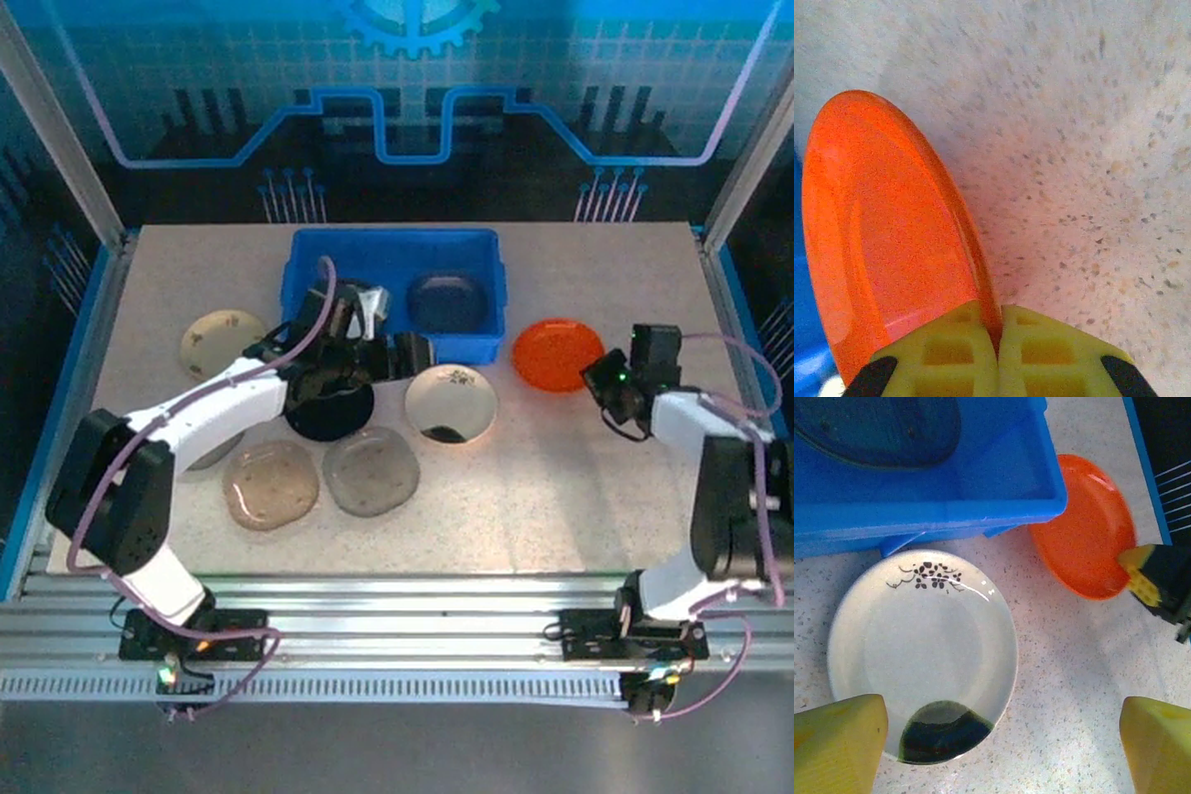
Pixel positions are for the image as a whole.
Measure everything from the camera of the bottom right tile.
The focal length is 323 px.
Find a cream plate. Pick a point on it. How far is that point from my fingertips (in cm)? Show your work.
Where the fingertips would meet: pixel (1002, 713), depth ≈ 9.3 cm
Cream plate: pixel (920, 645), depth ≈ 24.3 cm
Ahead = object depth - fingertip depth = 24.3 - 9.3 = 15.0 cm
Right of the fingertips ≈ -6.0 cm
Down from the fingertips ≈ 0.4 cm
Distance = √(ahead² + right² + down²) = √(15.0² + (-6.0)² + 0.4²) = 16.2 cm
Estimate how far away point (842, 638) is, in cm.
20.0
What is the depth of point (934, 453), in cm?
25.5
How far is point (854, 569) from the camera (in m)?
0.221
